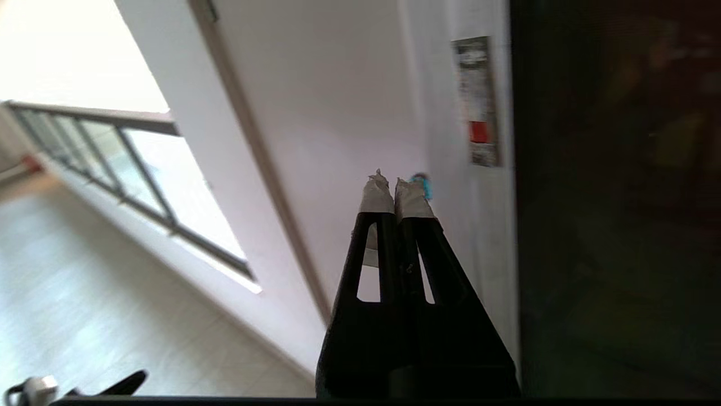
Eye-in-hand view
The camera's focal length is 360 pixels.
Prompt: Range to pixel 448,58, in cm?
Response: 23.9 cm

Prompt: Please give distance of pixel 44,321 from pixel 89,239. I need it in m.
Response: 1.192 m

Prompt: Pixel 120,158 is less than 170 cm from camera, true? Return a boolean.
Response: False

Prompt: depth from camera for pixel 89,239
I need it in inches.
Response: 148.8 in

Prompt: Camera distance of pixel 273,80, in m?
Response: 0.736 m

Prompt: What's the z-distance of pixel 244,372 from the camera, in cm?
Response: 188.8 cm

